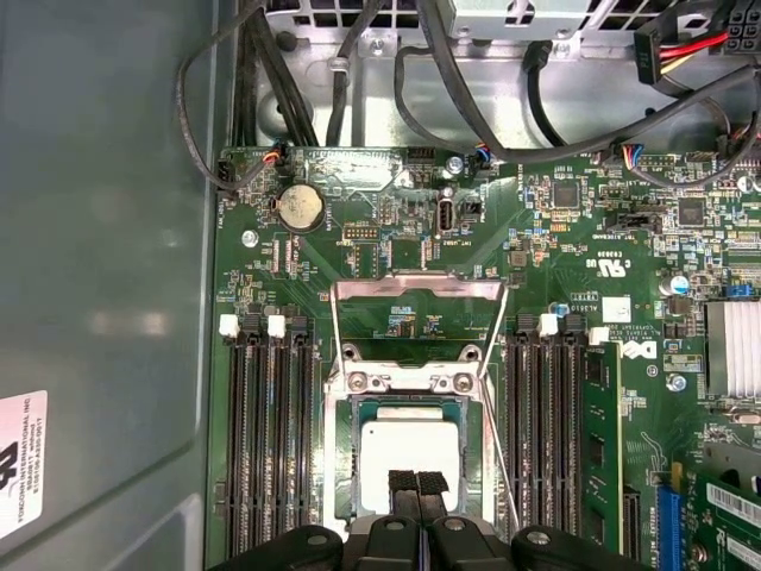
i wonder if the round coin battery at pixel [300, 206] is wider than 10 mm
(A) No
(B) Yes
(B)
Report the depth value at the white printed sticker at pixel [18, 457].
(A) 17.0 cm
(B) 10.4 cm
(B)
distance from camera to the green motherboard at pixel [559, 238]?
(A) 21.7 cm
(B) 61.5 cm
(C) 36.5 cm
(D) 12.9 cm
(A)
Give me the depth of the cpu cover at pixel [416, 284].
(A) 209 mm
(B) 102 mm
(A)
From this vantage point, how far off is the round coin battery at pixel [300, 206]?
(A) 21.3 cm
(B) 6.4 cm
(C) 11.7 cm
(A)
